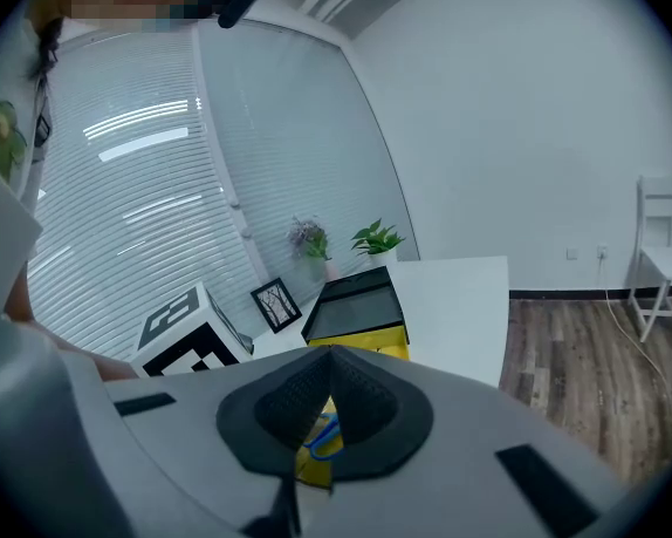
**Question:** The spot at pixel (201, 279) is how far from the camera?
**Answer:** about 47.9 centimeters

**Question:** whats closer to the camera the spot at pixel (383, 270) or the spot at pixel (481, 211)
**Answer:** the spot at pixel (383, 270)

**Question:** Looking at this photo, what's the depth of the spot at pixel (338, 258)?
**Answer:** about 82.6 centimeters

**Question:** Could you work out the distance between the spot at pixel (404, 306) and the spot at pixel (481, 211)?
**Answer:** about 109.6 centimeters

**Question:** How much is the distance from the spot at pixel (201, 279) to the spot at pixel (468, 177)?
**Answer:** about 153.7 centimeters

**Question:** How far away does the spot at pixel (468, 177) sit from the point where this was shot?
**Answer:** about 94.2 centimeters

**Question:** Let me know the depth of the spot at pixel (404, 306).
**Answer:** about 44.9 centimeters

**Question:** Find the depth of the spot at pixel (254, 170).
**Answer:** about 57.2 centimeters

